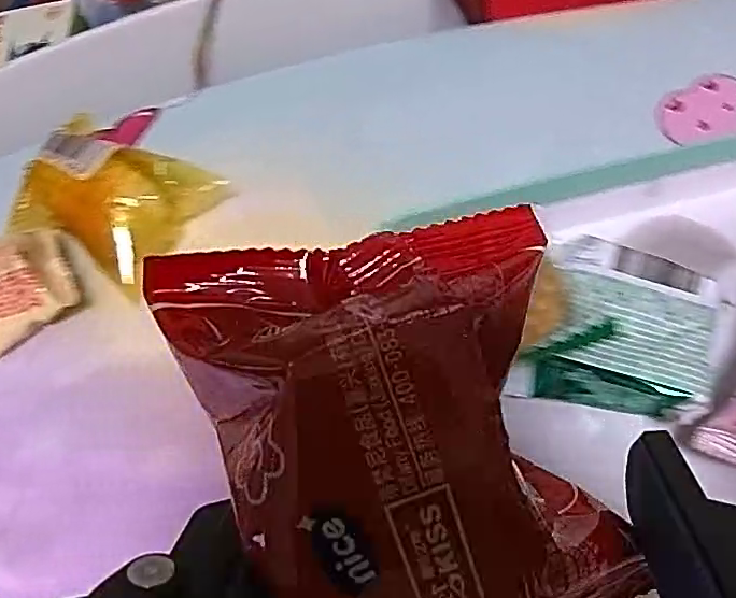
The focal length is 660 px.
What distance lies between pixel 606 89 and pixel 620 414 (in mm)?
186

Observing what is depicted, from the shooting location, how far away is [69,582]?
0.689 feet

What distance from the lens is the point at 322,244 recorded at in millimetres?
283

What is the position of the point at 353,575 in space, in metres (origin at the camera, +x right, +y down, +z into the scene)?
(-0.003, 0.038, 0.086)

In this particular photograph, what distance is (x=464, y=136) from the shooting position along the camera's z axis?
311mm

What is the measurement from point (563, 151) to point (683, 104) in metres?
0.08

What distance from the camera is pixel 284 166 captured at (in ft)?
1.04

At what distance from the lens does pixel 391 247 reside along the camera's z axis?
109 millimetres

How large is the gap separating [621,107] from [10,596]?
35.3 cm

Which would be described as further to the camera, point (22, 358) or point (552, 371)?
point (22, 358)

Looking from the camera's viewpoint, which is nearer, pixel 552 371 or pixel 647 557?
pixel 647 557

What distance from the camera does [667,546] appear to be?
0.09 m

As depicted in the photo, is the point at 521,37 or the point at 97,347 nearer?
the point at 97,347

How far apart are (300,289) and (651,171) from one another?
0.656ft

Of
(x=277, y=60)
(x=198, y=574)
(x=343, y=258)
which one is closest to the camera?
(x=198, y=574)

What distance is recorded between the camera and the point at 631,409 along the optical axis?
0.21m

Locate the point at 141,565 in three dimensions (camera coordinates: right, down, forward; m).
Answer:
(-0.031, 0.036, 0.081)

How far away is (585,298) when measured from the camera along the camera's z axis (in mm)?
209

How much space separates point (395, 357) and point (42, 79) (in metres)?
0.40

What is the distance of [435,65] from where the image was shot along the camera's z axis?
351 millimetres

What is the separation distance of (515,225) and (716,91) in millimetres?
258

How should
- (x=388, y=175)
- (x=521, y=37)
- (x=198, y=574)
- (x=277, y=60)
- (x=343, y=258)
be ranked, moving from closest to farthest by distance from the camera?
(x=198, y=574), (x=343, y=258), (x=388, y=175), (x=521, y=37), (x=277, y=60)

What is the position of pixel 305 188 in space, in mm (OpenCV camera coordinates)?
(-30, -51, 305)
